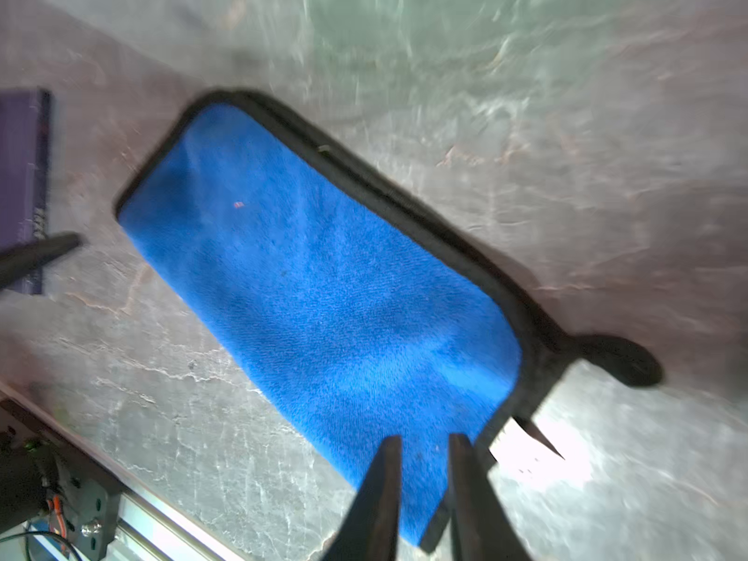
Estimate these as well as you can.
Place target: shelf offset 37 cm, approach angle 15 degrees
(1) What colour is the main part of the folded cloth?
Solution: Bright blue
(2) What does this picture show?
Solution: A folded cloth with dark edging and a hanging loop lies on a worn, shiny grey surface, with dark gripper fingers reaching in from the edges of the view.
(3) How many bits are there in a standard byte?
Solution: Eight
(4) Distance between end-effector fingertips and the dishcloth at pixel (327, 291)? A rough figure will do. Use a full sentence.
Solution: The separation between the fingertips and the dishcloth at pixel (327, 291) measures 5 inches.
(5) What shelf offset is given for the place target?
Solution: 37 cm
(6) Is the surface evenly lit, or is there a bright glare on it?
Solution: There is a bright glare
